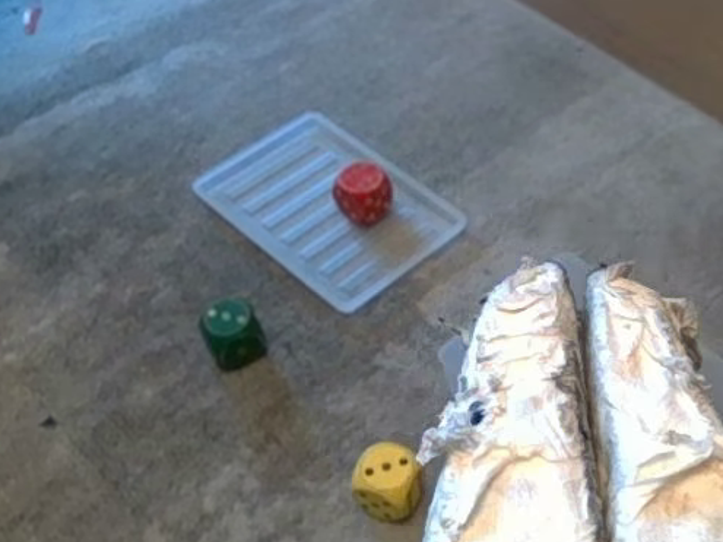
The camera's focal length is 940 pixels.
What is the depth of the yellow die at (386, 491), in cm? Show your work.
Real size ≈ 6.6 cm
Edge pixels: (386, 443), (386, 520)
Apparent size = 520 − 443 = 77 px
Distance = focal length × real size / apparent size = 940 × 6.6 / 77 = 80.6 cm
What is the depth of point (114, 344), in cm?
93.3
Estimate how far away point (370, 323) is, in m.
0.953
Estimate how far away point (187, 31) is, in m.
1.248
